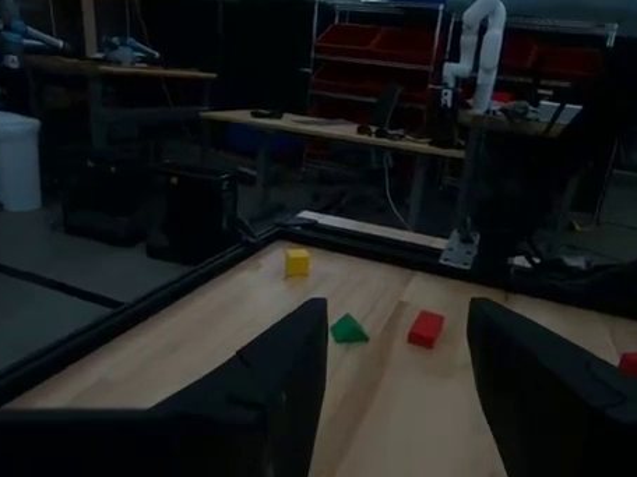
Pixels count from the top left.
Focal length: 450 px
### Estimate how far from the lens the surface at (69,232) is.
3.03 m, roughly.

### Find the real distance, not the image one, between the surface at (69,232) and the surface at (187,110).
It's about 1.32 m.

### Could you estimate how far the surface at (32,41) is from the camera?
The depth is 3.50 m.

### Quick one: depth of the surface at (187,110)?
3.72 m, roughly.

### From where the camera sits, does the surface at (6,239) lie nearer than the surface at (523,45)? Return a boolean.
True

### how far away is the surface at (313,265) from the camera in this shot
0.71 m or so.

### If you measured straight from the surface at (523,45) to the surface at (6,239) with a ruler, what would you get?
Just about 3.79 m.

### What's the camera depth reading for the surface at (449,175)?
I'd estimate 3.37 m.

